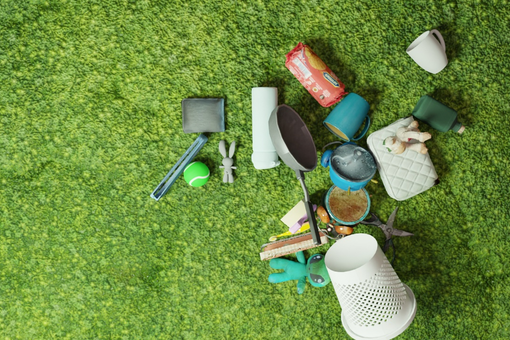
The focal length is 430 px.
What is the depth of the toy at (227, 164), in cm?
113.2
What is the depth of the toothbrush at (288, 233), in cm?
116.1
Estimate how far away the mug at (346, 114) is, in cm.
109.7
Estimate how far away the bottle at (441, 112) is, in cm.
109.6
